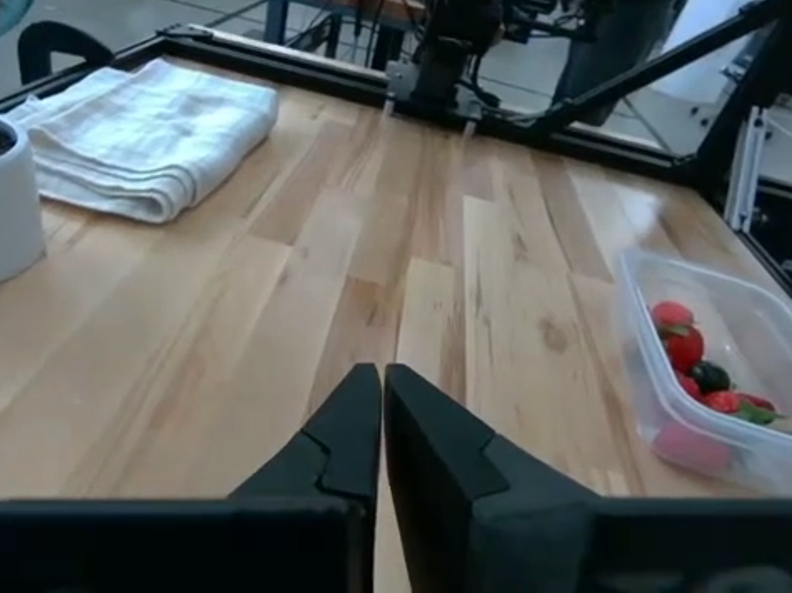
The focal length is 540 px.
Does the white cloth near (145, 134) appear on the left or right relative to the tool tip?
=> Left.
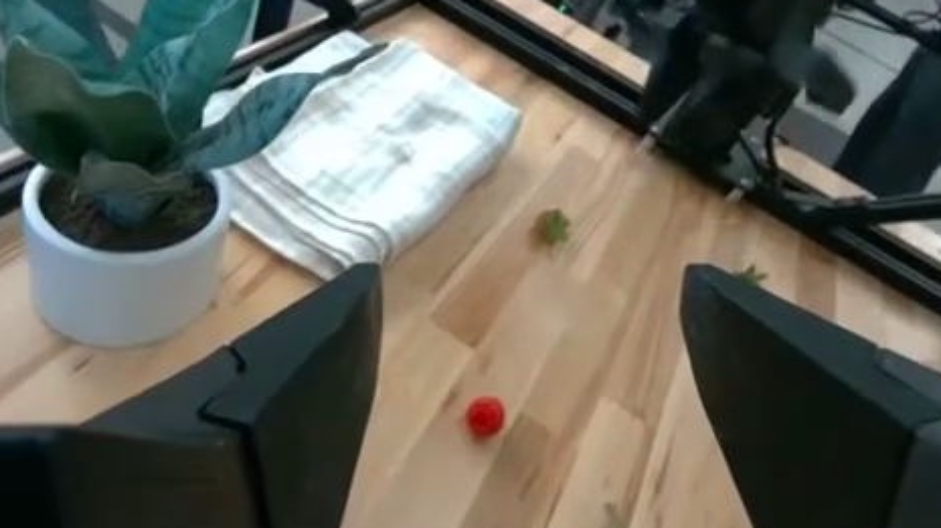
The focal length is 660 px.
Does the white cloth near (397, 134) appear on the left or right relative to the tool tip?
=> Left.
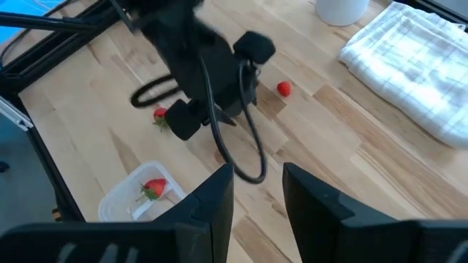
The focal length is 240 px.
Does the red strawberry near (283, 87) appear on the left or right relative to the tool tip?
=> Right.
